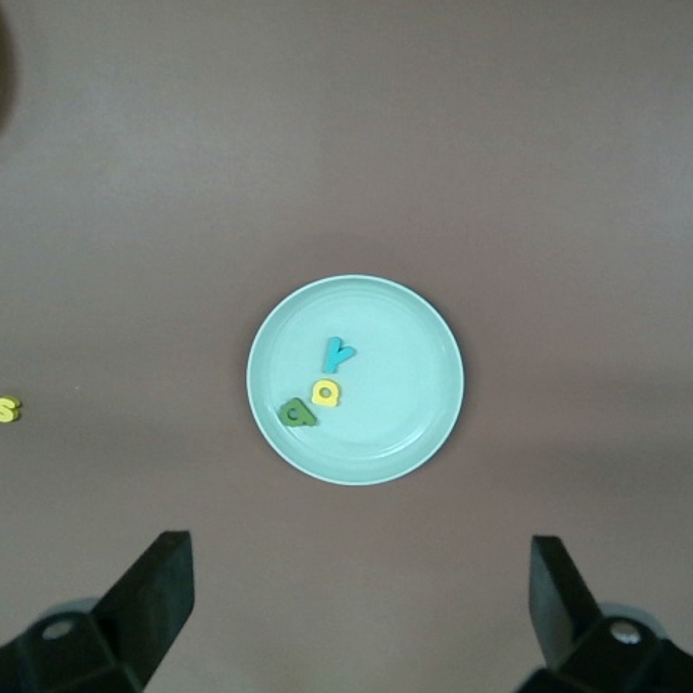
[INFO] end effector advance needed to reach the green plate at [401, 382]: 38.1 cm
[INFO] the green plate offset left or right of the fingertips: 1.2 cm to the right
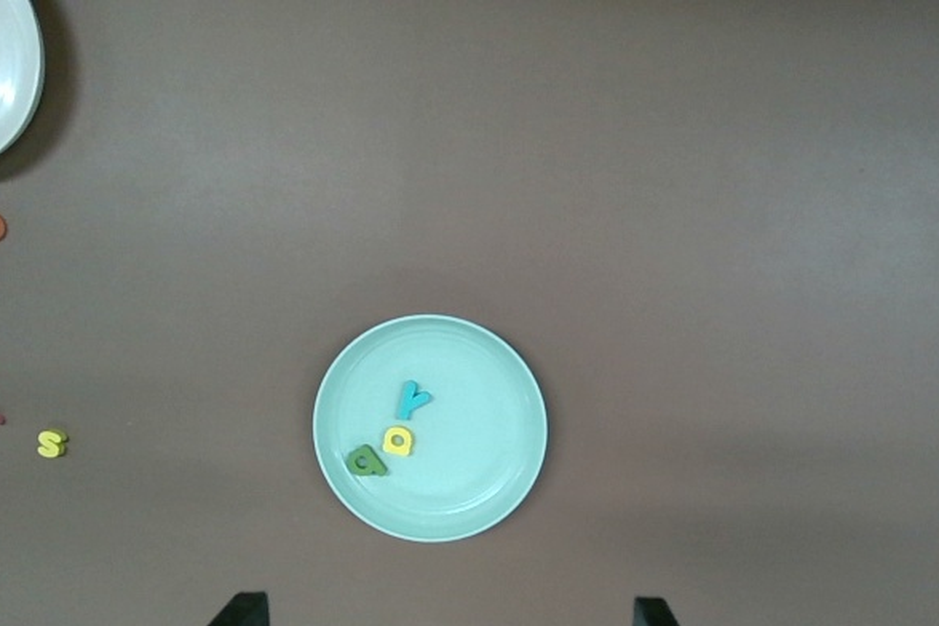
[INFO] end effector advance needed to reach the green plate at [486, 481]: 38.0 cm
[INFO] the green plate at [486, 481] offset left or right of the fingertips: 0.4 cm to the right
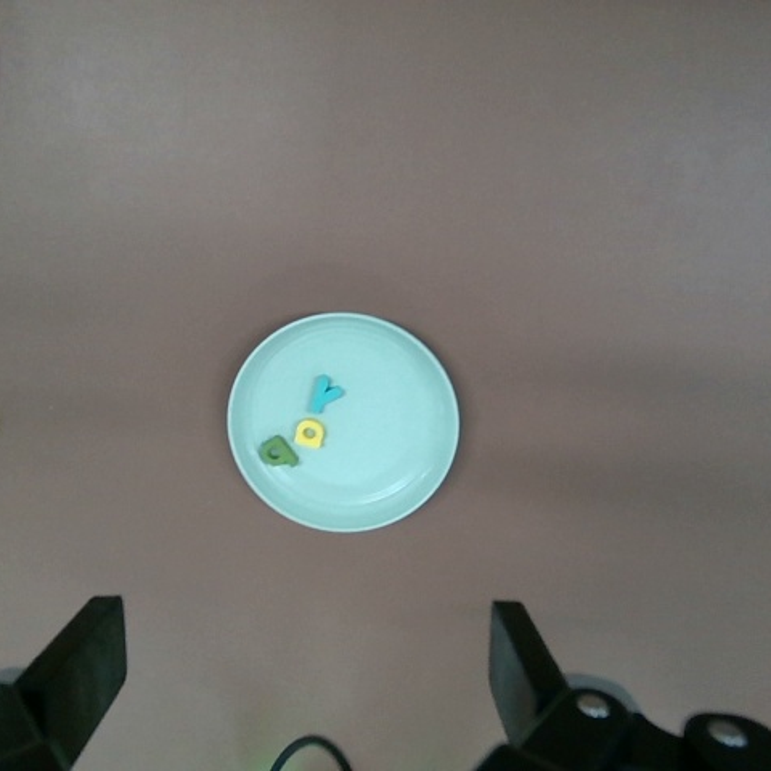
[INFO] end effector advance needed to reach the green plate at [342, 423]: 39.0 cm
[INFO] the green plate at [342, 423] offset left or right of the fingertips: 0.4 cm to the right
